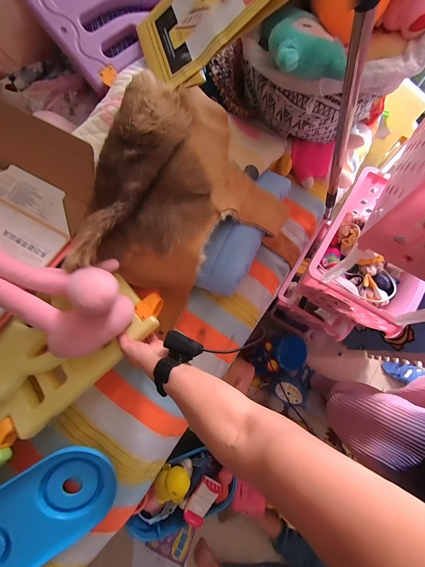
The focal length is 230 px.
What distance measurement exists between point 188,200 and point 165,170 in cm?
7.7

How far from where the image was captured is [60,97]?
0.742m

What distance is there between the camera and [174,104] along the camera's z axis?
0.491m

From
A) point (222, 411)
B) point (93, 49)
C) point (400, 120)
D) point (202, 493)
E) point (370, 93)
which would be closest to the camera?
point (222, 411)

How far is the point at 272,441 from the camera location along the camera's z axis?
0.238 metres

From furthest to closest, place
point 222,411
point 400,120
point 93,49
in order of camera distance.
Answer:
point 400,120, point 93,49, point 222,411

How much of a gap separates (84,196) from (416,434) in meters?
0.930

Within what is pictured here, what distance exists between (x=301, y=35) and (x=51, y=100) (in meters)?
0.753

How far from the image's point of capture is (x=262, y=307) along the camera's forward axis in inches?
27.05

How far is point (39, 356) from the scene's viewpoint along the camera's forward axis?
1.556 ft

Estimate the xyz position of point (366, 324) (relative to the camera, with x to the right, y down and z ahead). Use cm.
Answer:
(38.1, 10.2, 57.3)

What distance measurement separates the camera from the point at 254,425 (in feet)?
0.928

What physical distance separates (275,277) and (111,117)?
1.875ft

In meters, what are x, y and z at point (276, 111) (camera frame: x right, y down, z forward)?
(0.159, -0.429, 0.578)

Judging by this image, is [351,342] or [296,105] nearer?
[296,105]

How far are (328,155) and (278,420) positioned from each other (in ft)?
2.374

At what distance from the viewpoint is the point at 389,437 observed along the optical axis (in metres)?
0.556

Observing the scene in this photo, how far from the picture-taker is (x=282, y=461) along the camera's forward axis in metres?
0.212

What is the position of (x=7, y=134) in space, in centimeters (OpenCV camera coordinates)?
(-45.8, -33.4, 51.8)

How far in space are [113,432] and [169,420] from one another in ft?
0.441

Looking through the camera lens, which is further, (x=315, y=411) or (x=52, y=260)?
(x=315, y=411)

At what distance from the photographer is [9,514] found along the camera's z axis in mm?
480

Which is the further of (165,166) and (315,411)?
(315,411)
